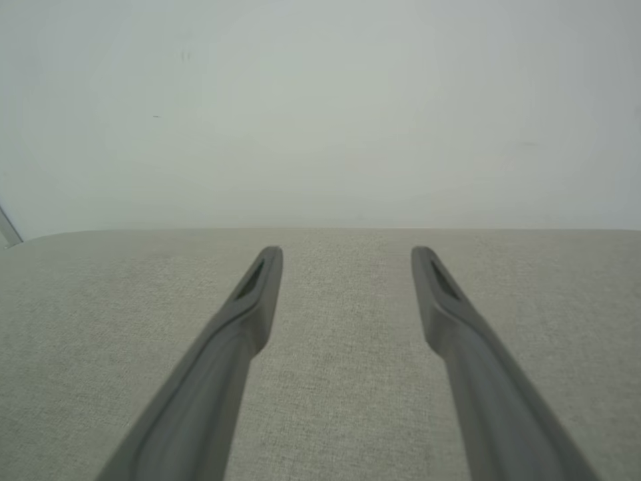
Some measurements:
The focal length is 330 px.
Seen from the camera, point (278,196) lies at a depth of 0.651m.
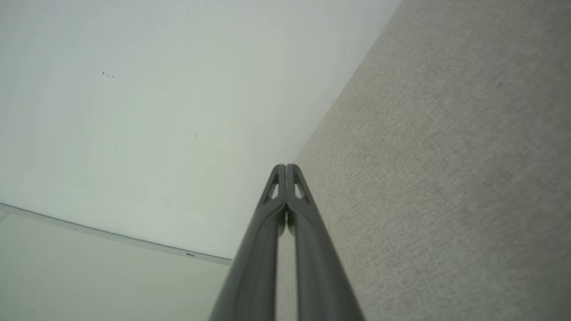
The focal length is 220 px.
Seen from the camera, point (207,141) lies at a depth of 0.669m.
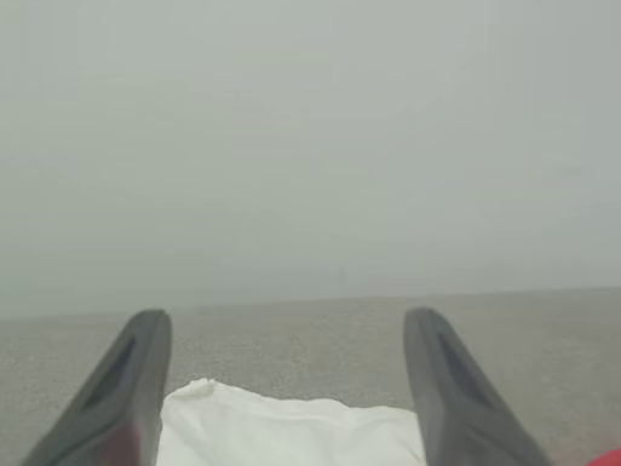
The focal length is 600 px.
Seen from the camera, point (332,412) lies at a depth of 0.317m.
